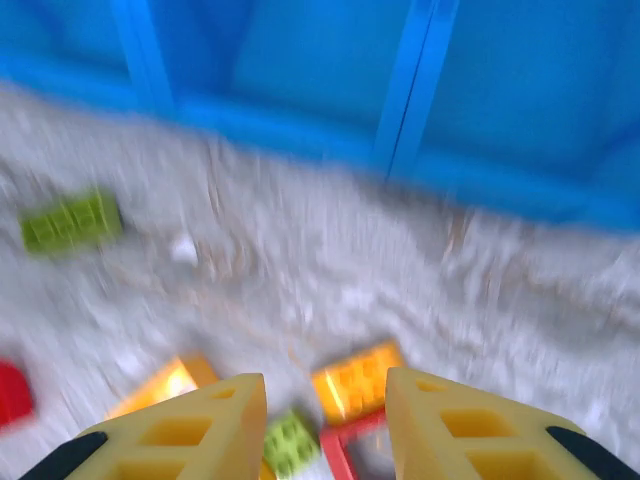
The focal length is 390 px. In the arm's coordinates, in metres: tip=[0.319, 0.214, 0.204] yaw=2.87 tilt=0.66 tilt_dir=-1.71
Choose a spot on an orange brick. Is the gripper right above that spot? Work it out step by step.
Orange brick: at (359, 380)
Where the gripper would land: (350, 346)
Offset right in the image ≈ 0.006 m
Offset up in the image ≈ -0.019 m
Image right, in the arm's axes = (cos(yaw), sin(yaw)) = (cos(2.87), sin(2.87)) = (-0.963, 0.268)
Image up, in the arm's axes = (-sin(yaw), cos(yaw)) = (-0.268, -0.963)
Move = offset right · image right + offset up · image up = 0.006 · (-0.963, 0.268) + (-0.019) · (-0.268, -0.963) = (-0.001, 0.020) m
New position = tip + move = (0.319, 0.214) + (-0.001, 0.020) = (0.318, 0.234) m
Distance to move = √((-0.001)² + 0.020²) = 0.02002 m
Lined up (within 0.02 m)? 0.02002 ≥ 0.02, so no
